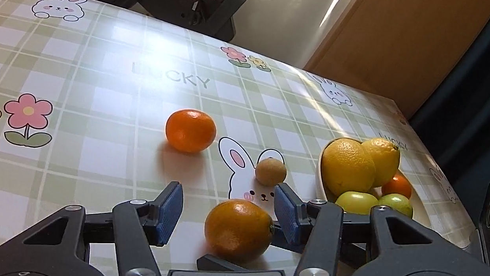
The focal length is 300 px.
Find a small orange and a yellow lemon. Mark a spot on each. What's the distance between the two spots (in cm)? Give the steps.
Small orange: at (190, 129), depth: about 22.1 cm
Yellow lemon: at (385, 154), depth: about 27.6 cm
Offset in the image plane: about 19.4 cm
Depth offset = 27.6 - 22.1 = 5.5 cm
Total distance = sqrt(offset in the image plane^2 + depth offset^2) = sqrt(19.4^2 + 5.5^2) = 20.2 cm
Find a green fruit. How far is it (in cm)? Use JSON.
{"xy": [394, 198], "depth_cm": 25.1}
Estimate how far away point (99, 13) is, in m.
0.332
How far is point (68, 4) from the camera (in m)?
0.316
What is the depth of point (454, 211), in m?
0.398
